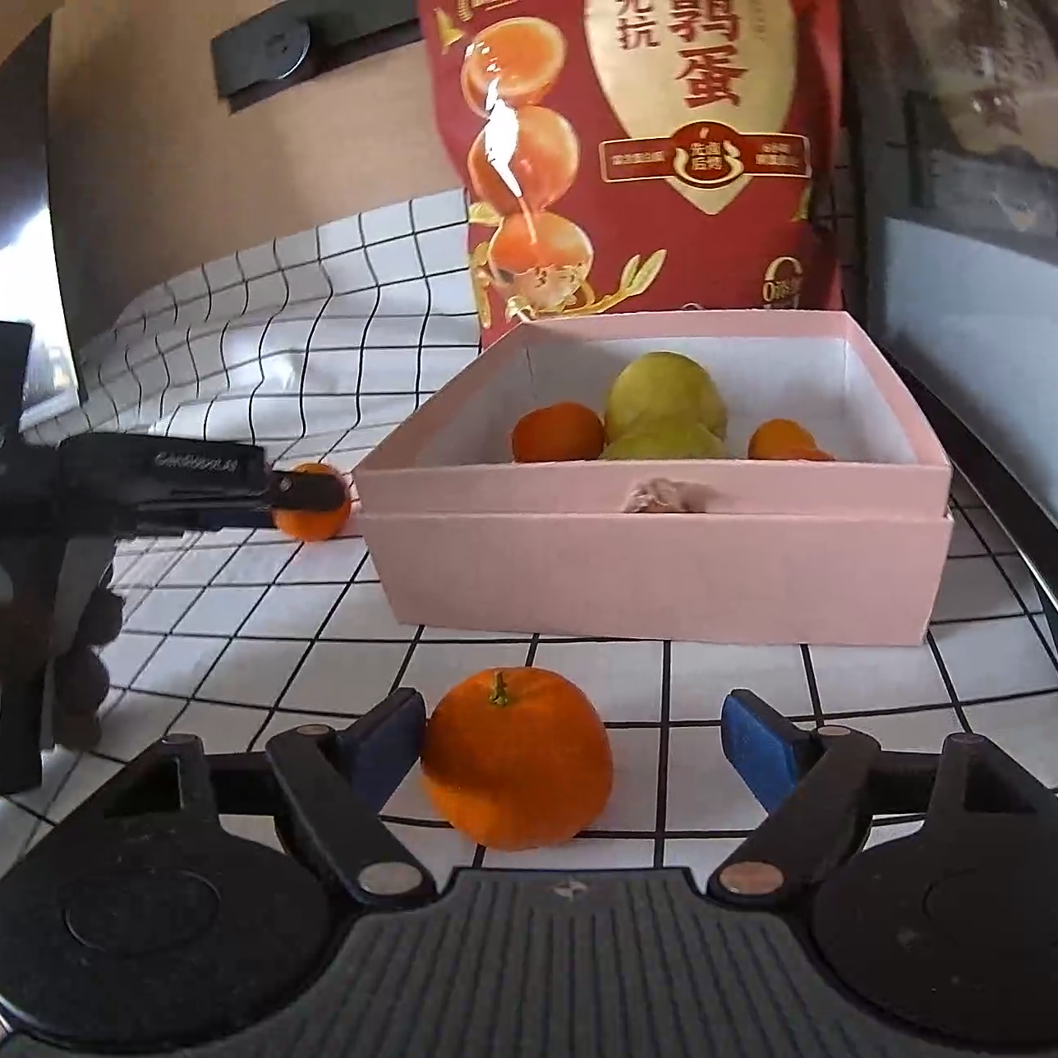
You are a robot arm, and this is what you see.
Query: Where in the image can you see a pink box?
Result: column 664, row 568
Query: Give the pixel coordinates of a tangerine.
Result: column 517, row 769
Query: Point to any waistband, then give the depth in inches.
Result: Not found
